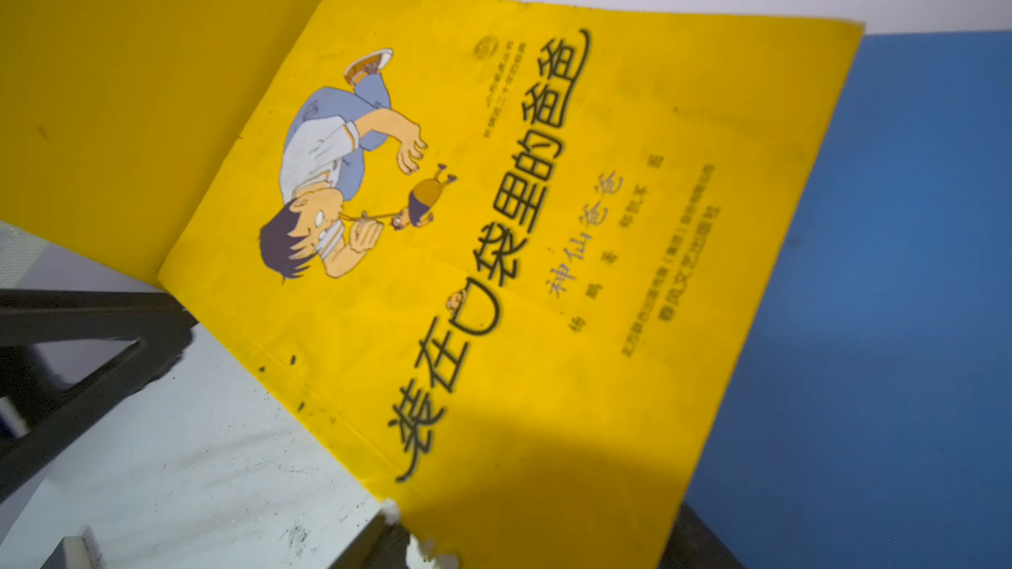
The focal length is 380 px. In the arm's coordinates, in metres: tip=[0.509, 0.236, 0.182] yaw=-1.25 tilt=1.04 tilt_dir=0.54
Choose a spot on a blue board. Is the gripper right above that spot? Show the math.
Blue board: at (881, 480)
Spot straight below the gripper: (523, 520)
Offset right in the picture ~ 0.086 m
Offset up in the picture ~ 0.007 m
Picture right, in the arm's axes = (cos(yaw), sin(yaw)) = (cos(-1.25), sin(-1.25)) = (0.315, -0.949)
Picture up, in the arm's axes = (-sin(yaw), cos(yaw)) = (0.949, 0.315)
Move = offset right * picture right + offset up * picture up = 0.086 * (0.315, -0.949) + 0.007 * (0.949, 0.315) = (0.034, -0.079) m
New position = tip + move = (0.509, 0.236) + (0.034, -0.079) = (0.543, 0.157) m
Distance to move = sqrt(0.034**2 + (-0.079)**2) = 0.086 m
Lined up (within 0.02 m)? 0.086 >= 0.02, so no
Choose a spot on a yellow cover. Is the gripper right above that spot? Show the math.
Yellow cover: at (499, 343)
Spot straight below the gripper: (523, 520)
Offset right in the picture ~ 0.004 m
Offset up in the picture ~ 0.032 m
Picture right, in the arm's axes = (cos(yaw), sin(yaw)) = (cos(-1.25), sin(-1.25)) = (0.315, -0.949)
Picture up, in the arm's axes = (-sin(yaw), cos(yaw)) = (0.949, 0.315)
Move = offset right * picture right + offset up * picture up = 0.004 * (0.315, -0.949) + 0.032 * (0.949, 0.315) = (0.032, 0.006) m
New position = tip + move = (0.509, 0.236) + (0.032, 0.006) = (0.541, 0.242) m
Distance to move = sqrt(0.032**2 + 0.006**2) = 0.033 m
Lined up (within 0.02 m)? 0.033 >= 0.02, so no
